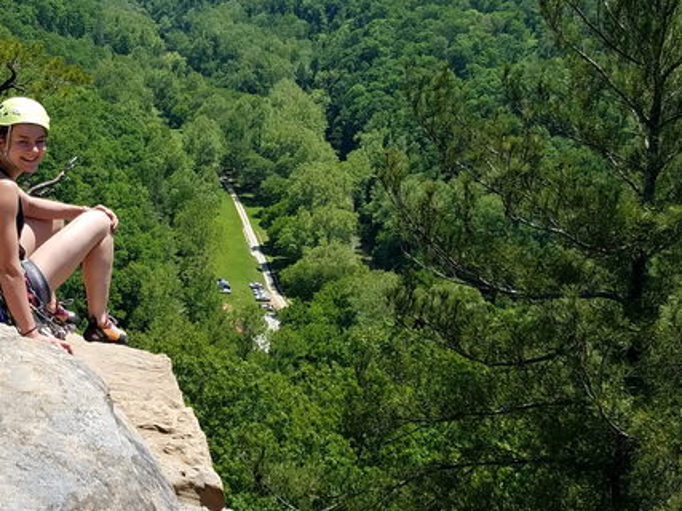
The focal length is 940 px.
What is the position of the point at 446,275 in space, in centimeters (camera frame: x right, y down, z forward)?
(111, 20, 1021)

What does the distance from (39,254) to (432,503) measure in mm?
5984

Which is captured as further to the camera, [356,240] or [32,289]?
[356,240]

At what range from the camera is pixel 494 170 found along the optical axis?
978 centimetres

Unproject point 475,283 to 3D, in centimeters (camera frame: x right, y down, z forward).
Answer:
(140, 28, 1013)

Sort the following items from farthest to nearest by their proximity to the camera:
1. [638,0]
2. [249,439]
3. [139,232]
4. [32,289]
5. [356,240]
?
[356,240], [139,232], [249,439], [638,0], [32,289]

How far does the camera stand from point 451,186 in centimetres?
1019

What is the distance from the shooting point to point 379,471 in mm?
14064

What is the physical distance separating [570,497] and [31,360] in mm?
6967

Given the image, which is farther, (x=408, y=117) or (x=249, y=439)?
(x=249, y=439)

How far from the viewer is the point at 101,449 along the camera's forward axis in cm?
399

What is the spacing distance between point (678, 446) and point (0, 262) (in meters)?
5.86

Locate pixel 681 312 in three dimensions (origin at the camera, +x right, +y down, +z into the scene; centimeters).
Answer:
(292, 47, 841)

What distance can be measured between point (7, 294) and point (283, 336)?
117 ft

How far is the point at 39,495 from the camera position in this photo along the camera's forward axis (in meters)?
3.54

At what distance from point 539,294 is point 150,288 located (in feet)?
112

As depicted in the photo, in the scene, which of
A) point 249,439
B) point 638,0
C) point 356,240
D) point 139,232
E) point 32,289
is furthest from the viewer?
point 356,240

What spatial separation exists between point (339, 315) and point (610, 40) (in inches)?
1433

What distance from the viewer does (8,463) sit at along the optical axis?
361cm

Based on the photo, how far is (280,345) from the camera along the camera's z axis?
39923 millimetres

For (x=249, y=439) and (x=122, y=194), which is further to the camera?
(x=122, y=194)

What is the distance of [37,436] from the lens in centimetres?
382

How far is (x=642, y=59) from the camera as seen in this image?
9.63 m
